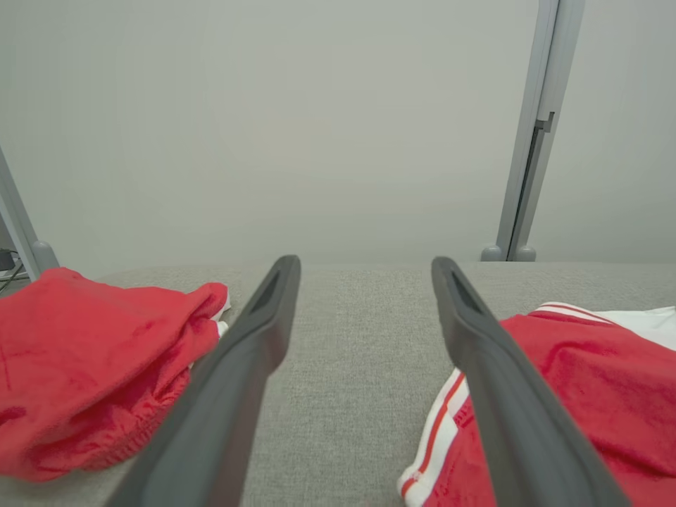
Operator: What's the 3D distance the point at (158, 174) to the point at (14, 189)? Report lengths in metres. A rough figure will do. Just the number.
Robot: 0.32
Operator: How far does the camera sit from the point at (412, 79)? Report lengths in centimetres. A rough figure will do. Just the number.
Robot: 55
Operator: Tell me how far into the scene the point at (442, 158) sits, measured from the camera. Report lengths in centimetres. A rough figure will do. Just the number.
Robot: 61
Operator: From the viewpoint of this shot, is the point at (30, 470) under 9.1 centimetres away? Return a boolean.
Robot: false
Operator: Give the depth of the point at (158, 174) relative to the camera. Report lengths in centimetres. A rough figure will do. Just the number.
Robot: 69
